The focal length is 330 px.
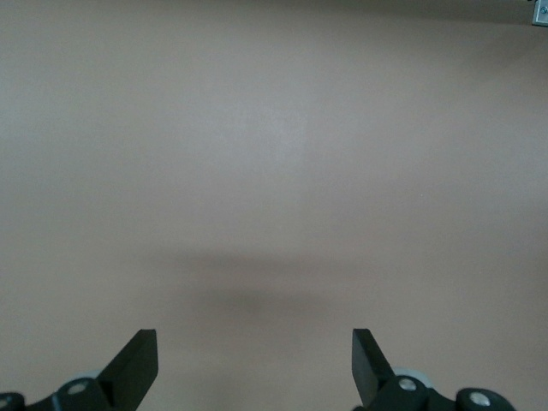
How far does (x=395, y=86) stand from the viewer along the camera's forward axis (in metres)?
0.532

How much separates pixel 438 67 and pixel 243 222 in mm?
405

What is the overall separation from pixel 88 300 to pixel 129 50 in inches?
16.60

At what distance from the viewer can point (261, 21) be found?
518 millimetres

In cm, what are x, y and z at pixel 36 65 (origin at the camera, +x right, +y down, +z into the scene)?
(-37.9, -22.7, 51.9)

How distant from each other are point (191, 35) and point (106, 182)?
273 mm

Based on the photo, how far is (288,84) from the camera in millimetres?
524

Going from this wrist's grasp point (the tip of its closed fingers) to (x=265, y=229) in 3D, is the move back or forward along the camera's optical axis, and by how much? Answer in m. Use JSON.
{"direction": "forward", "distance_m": 0.394}

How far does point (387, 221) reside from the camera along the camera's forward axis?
55.4 cm

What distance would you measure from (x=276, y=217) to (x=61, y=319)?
1.371ft

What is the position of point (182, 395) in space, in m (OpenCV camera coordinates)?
(-0.169, 0.335, 0.593)

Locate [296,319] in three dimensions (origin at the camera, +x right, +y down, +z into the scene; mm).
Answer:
(35, 193, 577)

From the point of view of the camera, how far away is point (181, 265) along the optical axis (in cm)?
56.7

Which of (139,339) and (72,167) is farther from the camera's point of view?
(72,167)

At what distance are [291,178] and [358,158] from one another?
0.373 ft

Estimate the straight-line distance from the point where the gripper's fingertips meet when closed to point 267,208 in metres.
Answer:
0.394

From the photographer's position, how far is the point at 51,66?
0.520 metres

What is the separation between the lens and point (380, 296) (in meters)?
0.571

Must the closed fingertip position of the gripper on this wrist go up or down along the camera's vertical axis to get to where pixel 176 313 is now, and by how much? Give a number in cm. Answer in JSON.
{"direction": "down", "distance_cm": 12.0}

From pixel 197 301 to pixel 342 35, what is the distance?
0.500 m

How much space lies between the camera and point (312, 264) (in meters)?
0.565

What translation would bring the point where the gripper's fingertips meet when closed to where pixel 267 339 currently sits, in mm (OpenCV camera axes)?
(-6, 167, 418)

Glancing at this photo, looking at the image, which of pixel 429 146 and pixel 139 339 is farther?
pixel 429 146

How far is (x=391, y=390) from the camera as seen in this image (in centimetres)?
10.2
